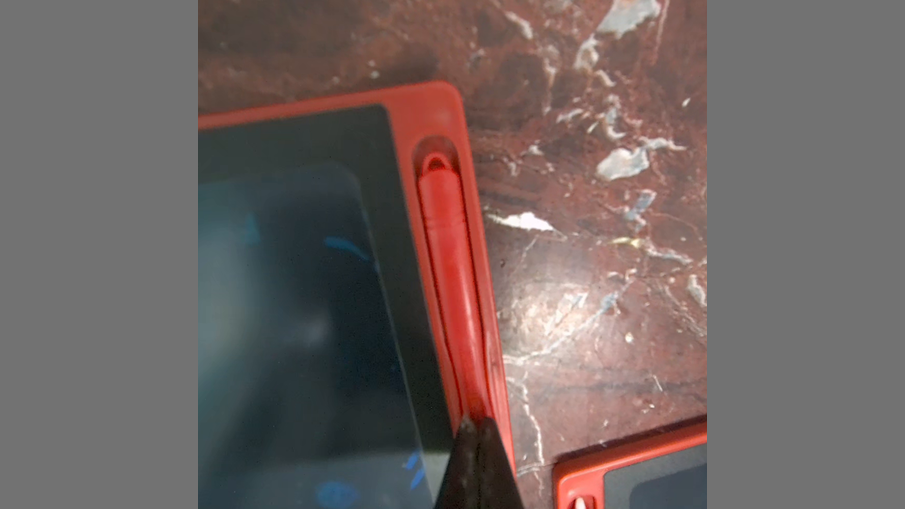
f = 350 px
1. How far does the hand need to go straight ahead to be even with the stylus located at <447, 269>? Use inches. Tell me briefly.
0.3 inches forward.
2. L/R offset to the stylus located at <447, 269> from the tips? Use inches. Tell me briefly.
Roughly 0.3 inches to the left.
